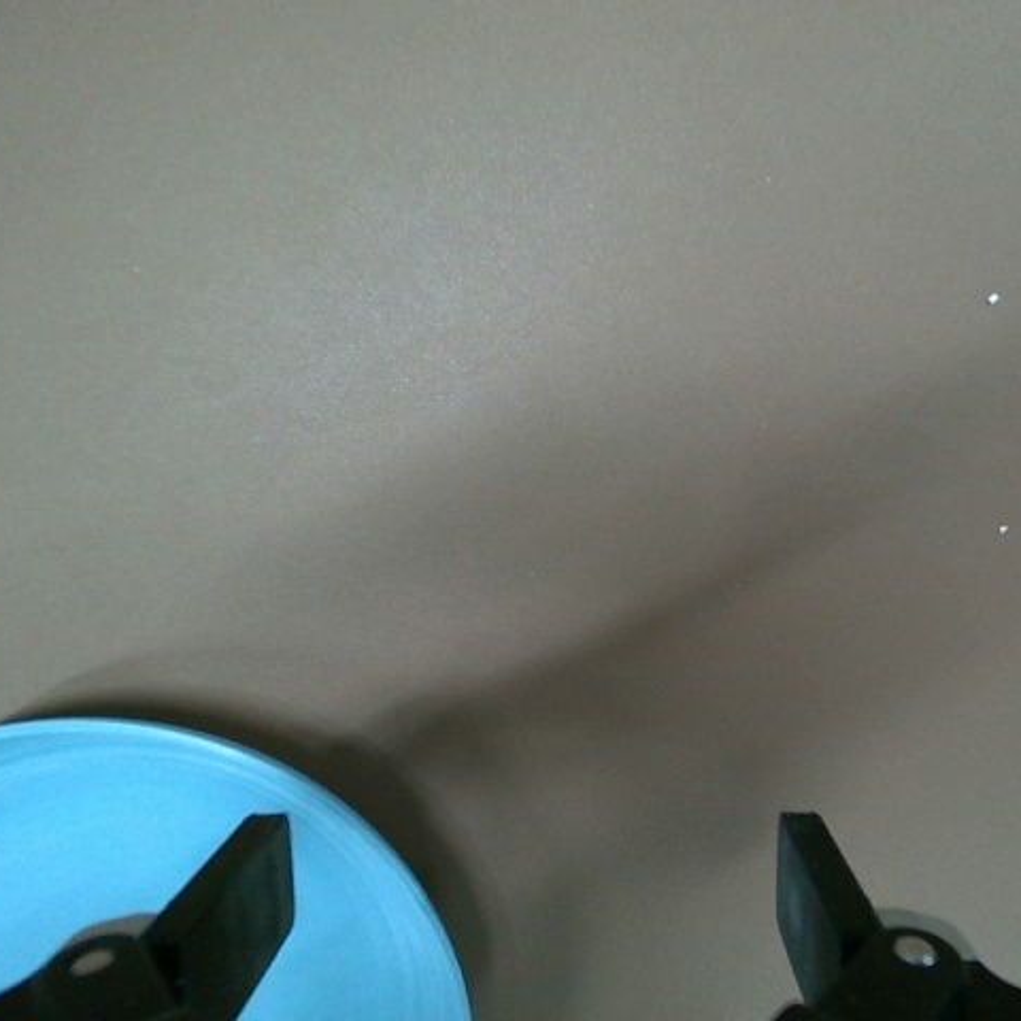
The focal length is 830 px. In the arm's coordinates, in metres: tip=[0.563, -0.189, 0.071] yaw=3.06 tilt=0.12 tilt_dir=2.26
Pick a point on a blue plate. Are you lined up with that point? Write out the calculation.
Blue plate: pixel (52, 828)
Spot straight below the gripper: (532, 686)
Error right in the picture ≈ -0.134 m
Error up in the picture ≈ -0.031 m
Picture right, in the arm's axes = (cos(yaw), sin(yaw)) = (cos(3.06), sin(3.06)) = (-0.997, 0.082)
Picture up, in the arm's axes = (-sin(yaw), cos(yaw)) = (-0.082, -0.997)
Move = error right × picture right + error up × picture up = -0.134 × (-0.997, 0.082) + (-0.031) × (-0.082, -0.997) = (0.136, 0.020) m
Goal = tip + move = (0.563, -0.189) + (0.136, 0.020) = (0.699, -0.169) m
Distance to move = √(0.136² + 0.020²) = 0.137 m
Lined up (within 0.02 m)? 0.137 ≥ 0.02, so no
